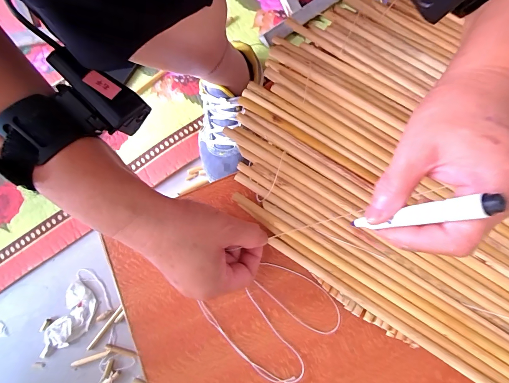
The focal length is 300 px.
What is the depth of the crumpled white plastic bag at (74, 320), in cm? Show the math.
Opposite edges: (84, 282), (42, 358)
Actual size ~ 14.5 cm
Size in pixels = sqrt((84 - 42)**2 + (358 - 282)**2) = 87 px
Distance from the camera = focal length * actual size / size in pixels = 300 * 14.5 / 87 = 50.0 cm
